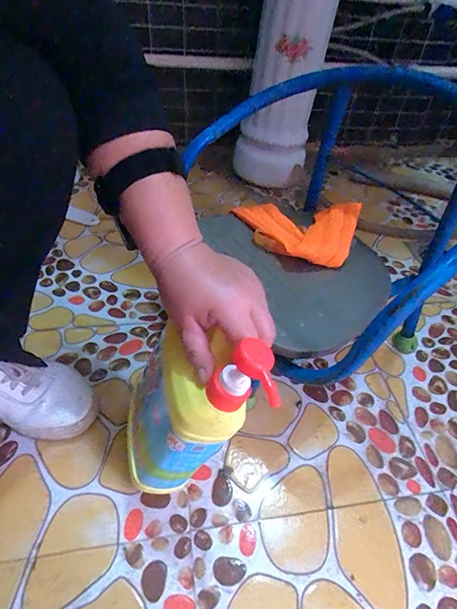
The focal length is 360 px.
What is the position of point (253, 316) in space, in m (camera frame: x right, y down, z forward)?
(0.020, 0.009, 0.290)

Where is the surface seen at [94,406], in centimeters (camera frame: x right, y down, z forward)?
(-16.5, 12.6, 44.5)

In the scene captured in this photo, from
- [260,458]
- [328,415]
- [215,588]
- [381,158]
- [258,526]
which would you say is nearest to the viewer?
[215,588]

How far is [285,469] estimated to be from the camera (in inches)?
17.24

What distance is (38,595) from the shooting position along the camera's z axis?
0.340 metres

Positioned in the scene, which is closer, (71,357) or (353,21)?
(71,357)

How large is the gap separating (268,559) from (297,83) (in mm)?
611

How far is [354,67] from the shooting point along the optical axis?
857 mm

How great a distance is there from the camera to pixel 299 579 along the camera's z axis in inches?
14.20

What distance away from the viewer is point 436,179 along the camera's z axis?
3.354ft

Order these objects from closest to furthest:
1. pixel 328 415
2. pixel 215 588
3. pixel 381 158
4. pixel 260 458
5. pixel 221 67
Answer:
pixel 215 588 < pixel 260 458 < pixel 328 415 < pixel 221 67 < pixel 381 158

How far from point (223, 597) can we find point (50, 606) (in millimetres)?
161

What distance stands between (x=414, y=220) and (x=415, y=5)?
0.401 meters

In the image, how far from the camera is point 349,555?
14.89 inches

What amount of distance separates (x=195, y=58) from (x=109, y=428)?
2.672ft

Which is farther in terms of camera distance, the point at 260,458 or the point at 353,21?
the point at 353,21

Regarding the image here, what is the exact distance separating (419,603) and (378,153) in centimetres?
115.7

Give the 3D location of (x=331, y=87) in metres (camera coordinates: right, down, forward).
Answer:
(0.263, -0.554, 0.923)

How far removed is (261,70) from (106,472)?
80.9cm

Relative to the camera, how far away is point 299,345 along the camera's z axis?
1.253ft

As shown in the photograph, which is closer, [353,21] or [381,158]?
[353,21]

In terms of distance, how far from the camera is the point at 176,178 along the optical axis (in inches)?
12.46

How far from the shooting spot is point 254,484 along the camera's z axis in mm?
422
